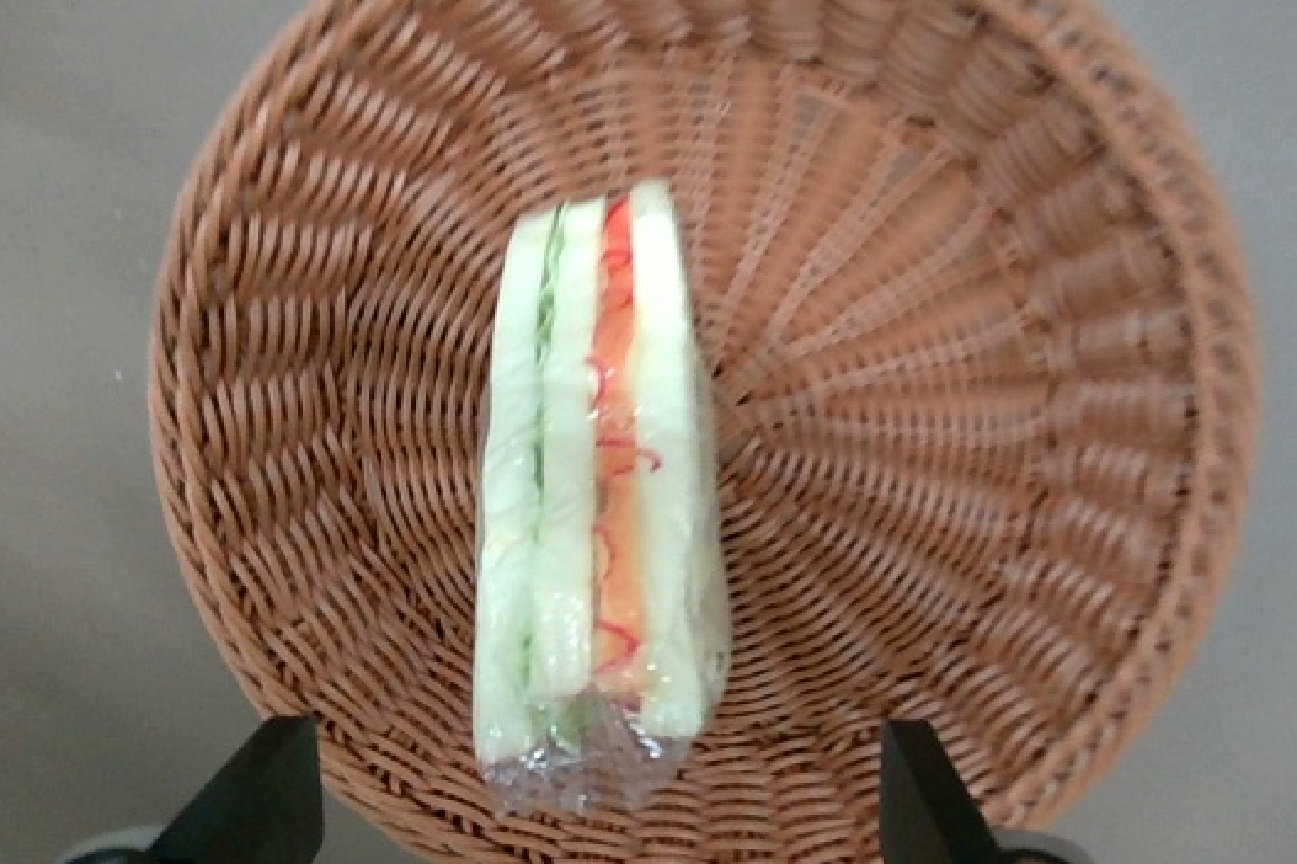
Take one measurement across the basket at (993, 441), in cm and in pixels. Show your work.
Real size ≈ 29.0 cm
Edge pixels: (150, 428), (1250, 354)
Size in the image = √((1250 - 150)² + (428 - 354)²) = 1102 px
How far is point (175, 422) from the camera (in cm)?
26.4
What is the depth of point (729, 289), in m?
0.283
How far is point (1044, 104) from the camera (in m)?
0.238
